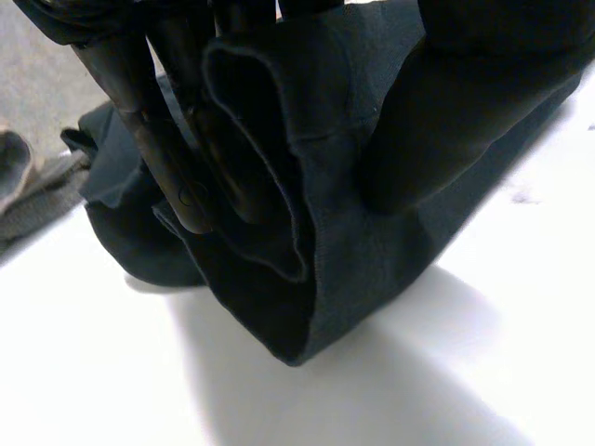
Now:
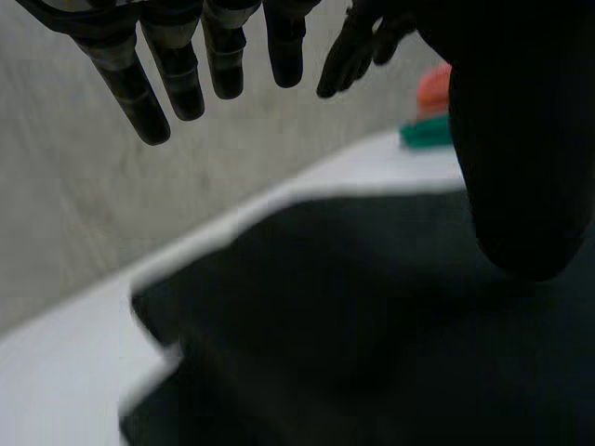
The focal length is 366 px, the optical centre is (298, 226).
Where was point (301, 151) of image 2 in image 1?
out of view
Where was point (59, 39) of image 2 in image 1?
out of view
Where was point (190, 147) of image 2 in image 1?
out of view
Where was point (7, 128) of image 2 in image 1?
out of view
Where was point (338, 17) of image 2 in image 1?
out of view
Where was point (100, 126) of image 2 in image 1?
out of view
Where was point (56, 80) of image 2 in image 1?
out of view
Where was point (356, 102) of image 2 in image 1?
out of view
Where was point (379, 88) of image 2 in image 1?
out of view
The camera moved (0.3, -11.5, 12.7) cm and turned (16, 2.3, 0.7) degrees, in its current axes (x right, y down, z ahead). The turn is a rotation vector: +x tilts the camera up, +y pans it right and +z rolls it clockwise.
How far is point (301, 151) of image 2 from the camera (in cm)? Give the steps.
Same point in image 1: out of view, so can't triangulate
Depth by eye ≈ 78.1 cm
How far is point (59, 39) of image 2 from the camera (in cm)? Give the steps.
Same point in image 1: out of view, so can't triangulate
Depth by eye ≈ 51.3 cm
